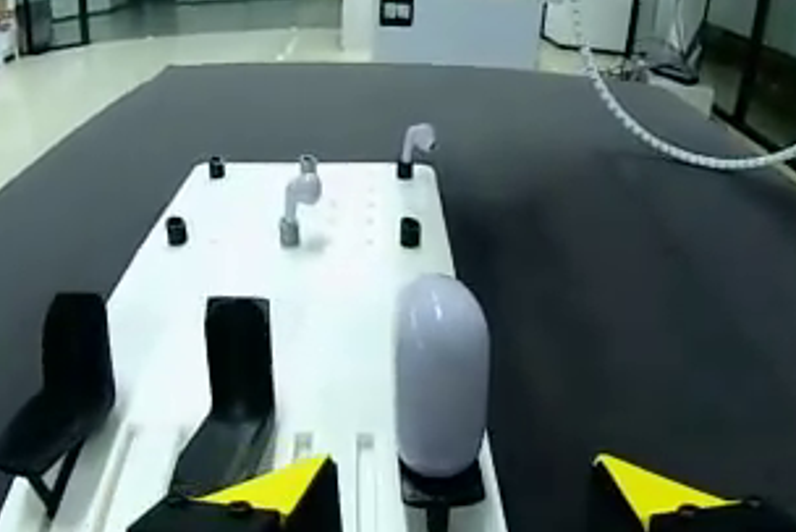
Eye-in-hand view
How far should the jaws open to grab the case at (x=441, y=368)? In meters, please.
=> I'd estimate 0.021 meters.
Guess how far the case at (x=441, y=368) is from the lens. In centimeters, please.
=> About 11.9 centimeters from the camera.
